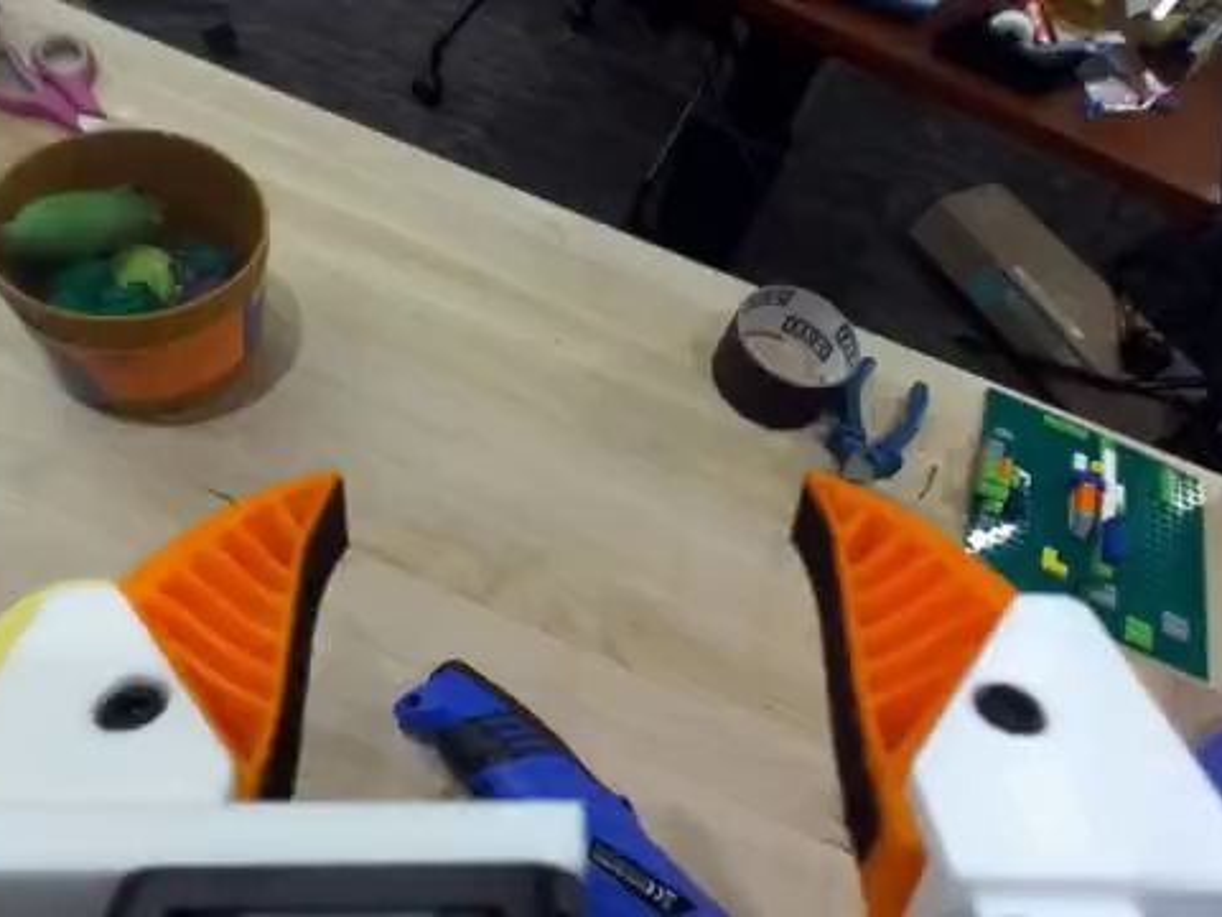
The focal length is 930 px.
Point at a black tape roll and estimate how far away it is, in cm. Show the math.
Position in the image: (785, 357)
Edge pixels: (744, 416), (822, 300)
Size in pixels = √((822 - 744)² + (416 - 300)²) = 140 px
Real size ≈ 9.7 cm
Distance from the camera = focal length · real size / size in pixels = 930 · 9.7 / 140 = 64.4 cm
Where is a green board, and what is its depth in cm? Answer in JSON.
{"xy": [1154, 587], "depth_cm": 59.0}
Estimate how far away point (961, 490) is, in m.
0.61
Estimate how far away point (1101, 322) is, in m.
1.67
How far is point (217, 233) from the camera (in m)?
0.55
